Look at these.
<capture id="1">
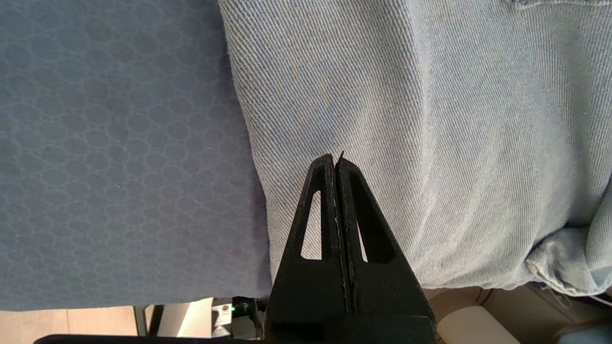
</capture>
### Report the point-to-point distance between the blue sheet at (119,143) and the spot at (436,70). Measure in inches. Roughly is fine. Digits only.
5

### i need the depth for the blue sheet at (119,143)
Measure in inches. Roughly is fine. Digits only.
4

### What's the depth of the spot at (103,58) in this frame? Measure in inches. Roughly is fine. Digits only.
4

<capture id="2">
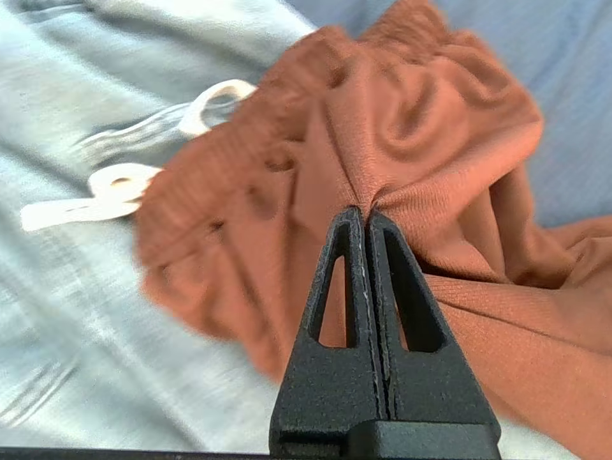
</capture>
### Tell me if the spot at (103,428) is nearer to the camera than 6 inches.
no

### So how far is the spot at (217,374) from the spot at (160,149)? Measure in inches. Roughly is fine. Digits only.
5

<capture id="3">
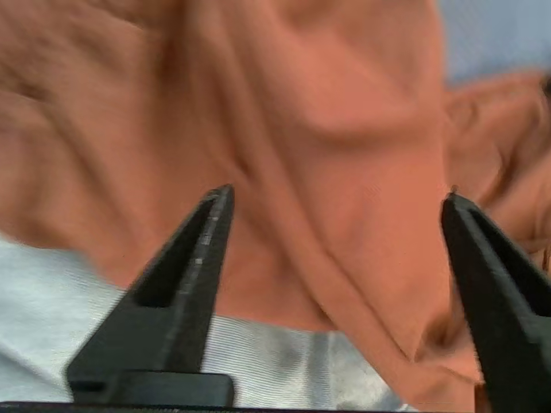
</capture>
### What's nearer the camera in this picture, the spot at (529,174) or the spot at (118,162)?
spot at (118,162)

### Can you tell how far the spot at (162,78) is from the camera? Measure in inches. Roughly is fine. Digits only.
8

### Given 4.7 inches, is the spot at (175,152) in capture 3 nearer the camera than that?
no

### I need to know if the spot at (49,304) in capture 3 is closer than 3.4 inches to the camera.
no

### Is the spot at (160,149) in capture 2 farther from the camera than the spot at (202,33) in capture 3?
yes

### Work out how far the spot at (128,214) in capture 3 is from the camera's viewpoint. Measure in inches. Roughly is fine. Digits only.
8

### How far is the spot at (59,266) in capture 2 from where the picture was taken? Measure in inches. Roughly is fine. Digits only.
9

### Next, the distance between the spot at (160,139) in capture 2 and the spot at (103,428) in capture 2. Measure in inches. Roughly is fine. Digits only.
6

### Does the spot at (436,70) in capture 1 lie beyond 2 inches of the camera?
yes

